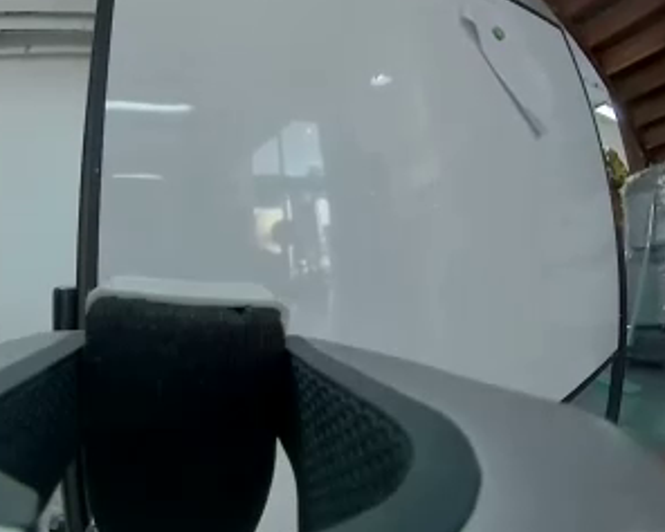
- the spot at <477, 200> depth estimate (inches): 22
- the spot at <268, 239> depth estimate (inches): 14
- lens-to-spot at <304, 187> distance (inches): 15
